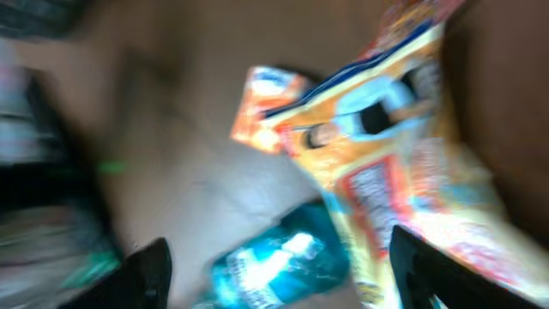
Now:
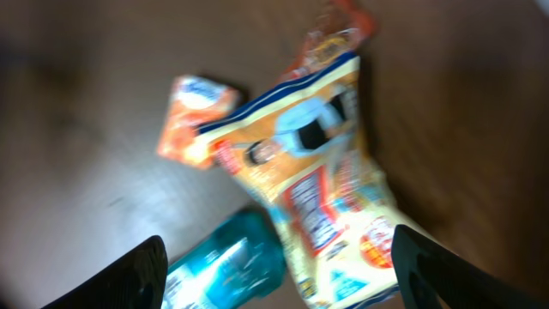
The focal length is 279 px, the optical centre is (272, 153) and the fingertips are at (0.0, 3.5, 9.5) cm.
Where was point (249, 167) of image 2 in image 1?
[306, 152]
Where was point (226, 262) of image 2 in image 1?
[289, 252]
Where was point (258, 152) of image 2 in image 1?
[316, 136]
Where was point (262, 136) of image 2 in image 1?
[321, 120]
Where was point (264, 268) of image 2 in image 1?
[327, 264]
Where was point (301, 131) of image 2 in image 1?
[362, 114]
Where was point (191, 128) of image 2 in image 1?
[261, 114]
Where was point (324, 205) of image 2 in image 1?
[394, 201]
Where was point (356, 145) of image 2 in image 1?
[439, 131]
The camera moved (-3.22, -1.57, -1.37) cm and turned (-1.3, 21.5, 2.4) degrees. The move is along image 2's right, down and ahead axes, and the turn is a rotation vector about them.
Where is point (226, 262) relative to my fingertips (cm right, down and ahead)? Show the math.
Same point in image 1: (289, 252)
Lens distortion: small
Corrected for the turn = (289, 252) rotated by (1.3, -21.5, -2.4) degrees = (186, 251)
Parallax in x = 186 - 226 = -40 px
Pixels from centre = 186 - 272 = -86 px
Depth = (focal length * move right - pixels from centre * move ahead) / parallax = (279 * (-3.22) - (-86) * (-1.37)) / (-40) = (-898.38 - 117.82) / (-40) = -1016.2 / (-40) = 25.4 cm
Right of the camera = (x - centre x) * depth / focal length = (226 - 272) * 25.4 / 279 = -4.2 cm
Down from the camera = (y - centre y) * depth / focal length = (262 - 153) * 25.4 / 279 = 9.9 cm
From the fingertips = (right, down, depth) - fingertips = (-4.2, 9.9, 25.4) - (0.0, 3.5, 9.5) = (-4.2, 6.4, 15.9) cm
If I closed now, would that point be between the fingertips? no
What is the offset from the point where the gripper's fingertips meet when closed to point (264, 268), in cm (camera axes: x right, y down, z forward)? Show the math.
Same point in image 1: (327, 264)
Lens distortion: small
Corrected for the turn = (327, 264) rotated by (1.3, -21.5, -2.4) degrees = (226, 256)
Parallax in x = 226 - 264 = -38 px
Pixels from centre = 226 - 272 = -46 px
Depth = (focal length * move right - pixels from centre * move ahead) / parallax = (279 * (-3.22) - (-46) * (-1.37)) / (-38) = (-898.38 - 63.02) / (-38) = -961.4 / (-38) = 25.3 cm
Right of the camera = (x - centre x) * depth / focal length = (264 - 272) * 25.3 / 279 = -0.7 cm
Down from the camera = (y - centre y) * depth / focal length = (268 - 153) * 25.3 / 279 = 10.4 cm
From the fingertips = (right, down, depth) - fingertips = (-0.7, 10.4, 25.3) - (0.0, 3.5, 9.5) = (-0.7, 6.9, 15.8) cm
If I closed now, would that point be between the fingertips? no
